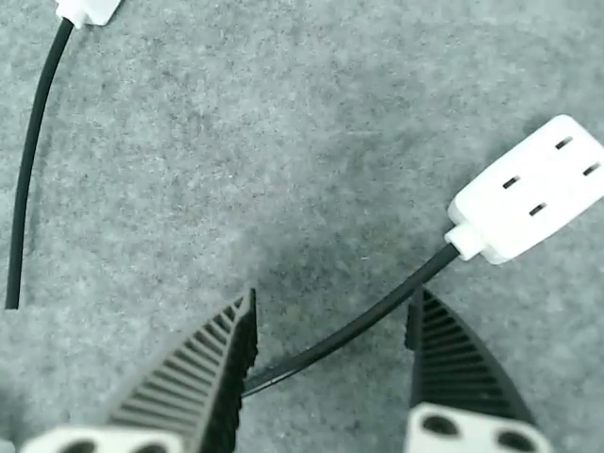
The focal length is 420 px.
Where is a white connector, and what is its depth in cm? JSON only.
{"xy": [548, 179], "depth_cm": 14.2}
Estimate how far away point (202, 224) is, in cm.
17.9
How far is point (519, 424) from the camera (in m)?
0.076
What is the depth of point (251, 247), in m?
0.173
